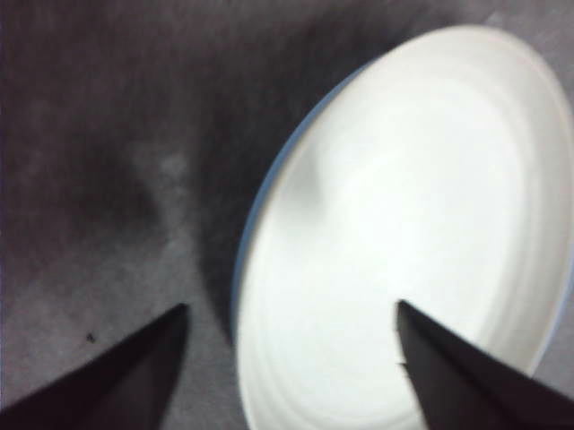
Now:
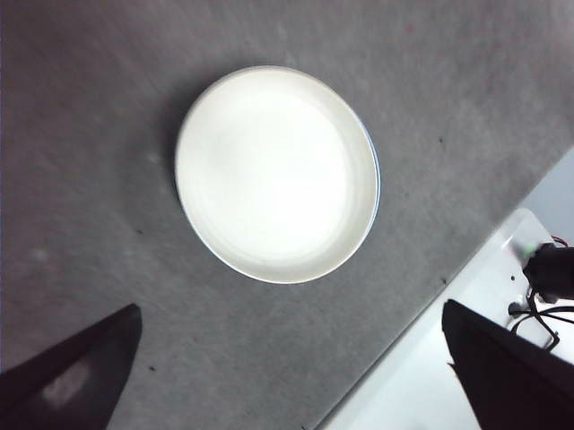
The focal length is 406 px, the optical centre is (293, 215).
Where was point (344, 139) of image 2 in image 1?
[531, 208]
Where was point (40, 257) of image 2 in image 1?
out of view
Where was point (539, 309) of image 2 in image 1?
out of view
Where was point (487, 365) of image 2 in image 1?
on the gripper
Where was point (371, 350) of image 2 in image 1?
out of view
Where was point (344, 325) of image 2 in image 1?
out of view
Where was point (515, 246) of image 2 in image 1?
out of view
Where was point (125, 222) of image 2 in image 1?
[54, 309]
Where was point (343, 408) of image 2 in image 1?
out of view
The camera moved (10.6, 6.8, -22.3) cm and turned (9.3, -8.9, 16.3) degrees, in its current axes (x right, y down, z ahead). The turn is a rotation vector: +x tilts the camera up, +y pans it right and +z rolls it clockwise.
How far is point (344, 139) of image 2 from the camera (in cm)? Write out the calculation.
Match in image 1: (531, 208)
Lens distortion: small
With the camera's turn undone = (531, 208) rotated by (-9.3, 8.9, -16.3) degrees = (620, 193)
Parallax in x = 620 - 344 = 276 px
Pixels from centre = 620 - 293 = 327 px
Depth = (focal length × move right - pixels from centre × move ahead) / parallax = (406 × 10.6 - 327 × (-22.3)) / 276 = (4303.6 - (-7292.1)) / 276 = 11595.7 / 276 = 42.0 cm
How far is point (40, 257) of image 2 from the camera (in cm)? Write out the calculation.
Match in image 1: out of view, so can't triangulate
Depth ≈ 34.4 cm
